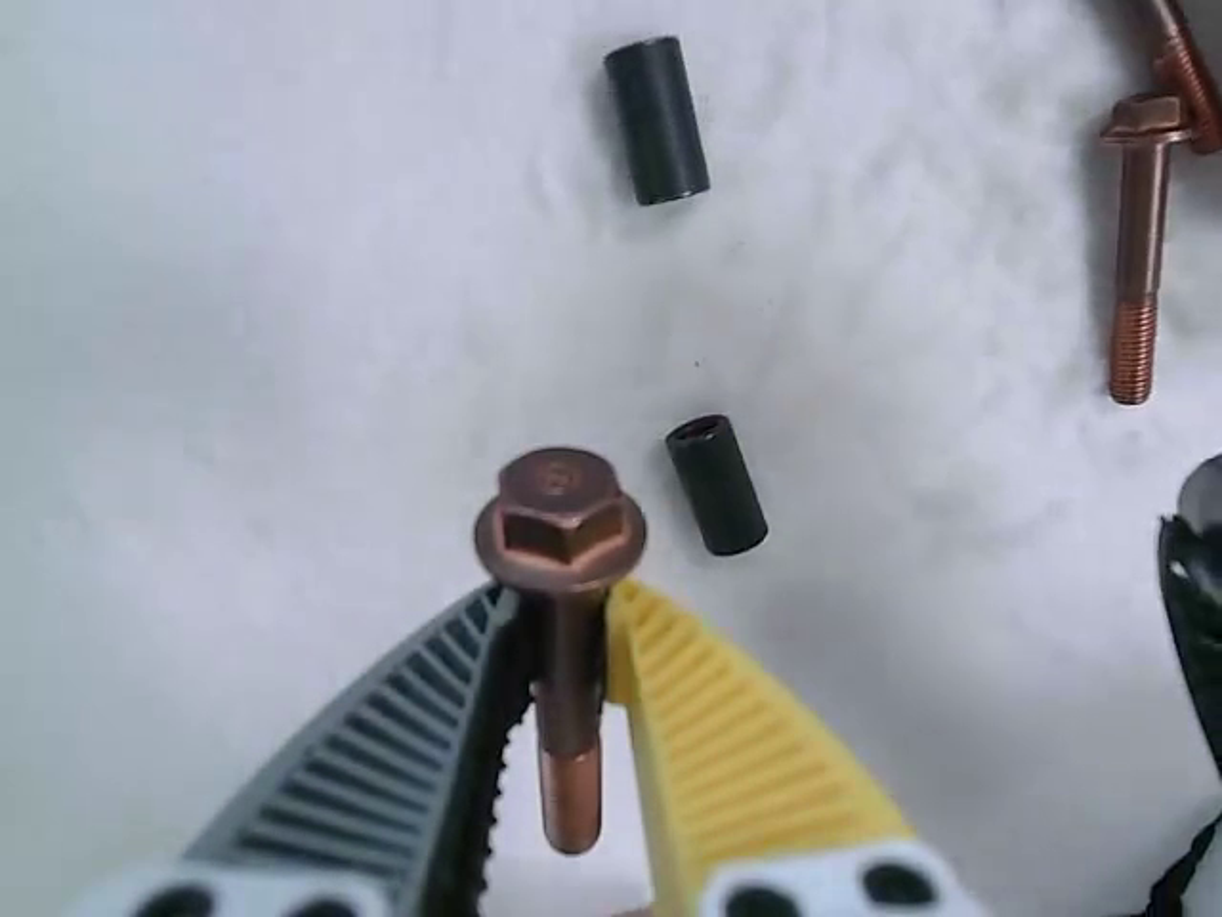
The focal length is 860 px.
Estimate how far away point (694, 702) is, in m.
0.101
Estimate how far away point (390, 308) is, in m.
0.235
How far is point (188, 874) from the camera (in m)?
0.073
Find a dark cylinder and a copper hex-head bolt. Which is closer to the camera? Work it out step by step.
Dark cylinder: at (646, 71), depth ≈ 20.1 cm
Copper hex-head bolt: at (562, 533), depth ≈ 9.9 cm
Compare the depths: 9.9 < 20.1
Closer: copper hex-head bolt
